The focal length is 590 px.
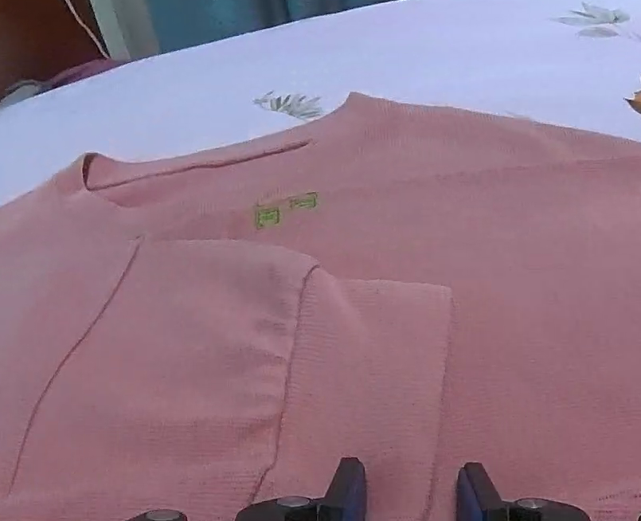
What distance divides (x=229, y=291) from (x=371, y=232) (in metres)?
0.064

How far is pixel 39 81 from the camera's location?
4.722 ft

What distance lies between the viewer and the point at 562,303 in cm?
19.7

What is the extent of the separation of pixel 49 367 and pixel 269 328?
99 millimetres

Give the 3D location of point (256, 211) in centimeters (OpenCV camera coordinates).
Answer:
(-3.0, -2.3, 27.8)

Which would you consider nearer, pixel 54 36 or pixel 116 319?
pixel 116 319

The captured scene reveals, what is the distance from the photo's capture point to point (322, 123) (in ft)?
1.088

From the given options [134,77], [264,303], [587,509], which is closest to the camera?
[587,509]

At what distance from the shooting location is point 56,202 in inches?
13.63

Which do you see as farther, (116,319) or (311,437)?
(116,319)

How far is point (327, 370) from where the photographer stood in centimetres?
19.6

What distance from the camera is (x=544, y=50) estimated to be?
361mm

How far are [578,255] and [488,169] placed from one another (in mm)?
70

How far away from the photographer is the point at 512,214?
238mm

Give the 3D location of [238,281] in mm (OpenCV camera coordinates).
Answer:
(-34, 8, 243)

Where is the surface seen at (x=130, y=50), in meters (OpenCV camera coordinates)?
(-0.502, -0.548, 1.428)

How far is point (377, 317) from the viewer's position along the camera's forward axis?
0.212 metres

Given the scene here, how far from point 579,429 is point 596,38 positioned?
0.313 meters

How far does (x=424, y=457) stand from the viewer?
6.44 inches

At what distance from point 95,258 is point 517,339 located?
0.206m

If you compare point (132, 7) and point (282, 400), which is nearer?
point (282, 400)

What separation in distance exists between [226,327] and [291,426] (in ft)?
0.187

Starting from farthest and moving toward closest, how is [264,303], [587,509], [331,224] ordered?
[331,224] > [264,303] > [587,509]
